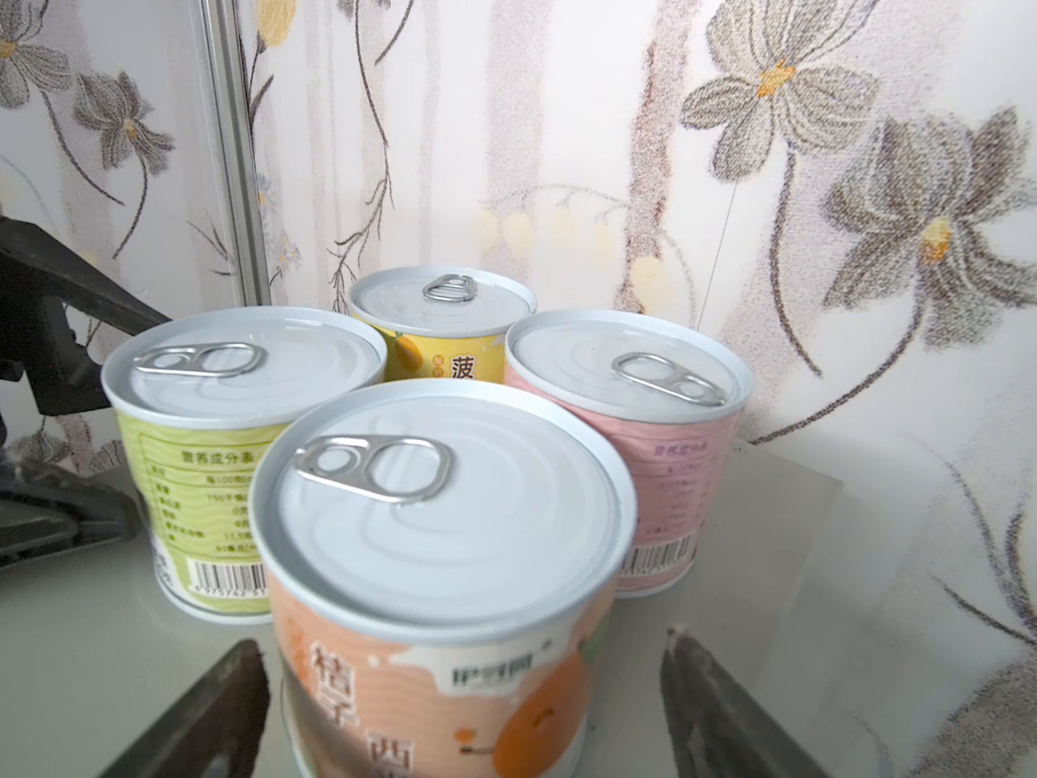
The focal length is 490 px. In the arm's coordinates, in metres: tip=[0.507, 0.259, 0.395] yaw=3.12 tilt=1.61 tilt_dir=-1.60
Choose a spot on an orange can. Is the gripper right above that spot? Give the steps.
Orange can: pixel (443, 513)
Spot straight below the gripper: (458, 669)
Gap right in the image ~ -0.004 m
Gap up in the image ~ 0.011 m
Image right, in the arm's axes = (cos(yaw), sin(yaw)) = (cos(3.12), sin(3.12)) = (-1.000, 0.022)
Image up, in the arm's axes = (-sin(yaw), cos(yaw)) = (-0.022, -1.000)
Move = gap right * image right + gap up * image up = -0.004 * (-1.000, 0.022) + 0.011 * (-0.022, -1.000) = (0.004, -0.011) m
Goal = tip + move = (0.507, 0.259) + (0.004, -0.011) = (0.511, 0.248) m
Length of the move = sqrt(0.004**2 + (-0.011)**2) = 0.012 m
Lined up (within 0.02 m)? 0.012 < 0.02, so yes
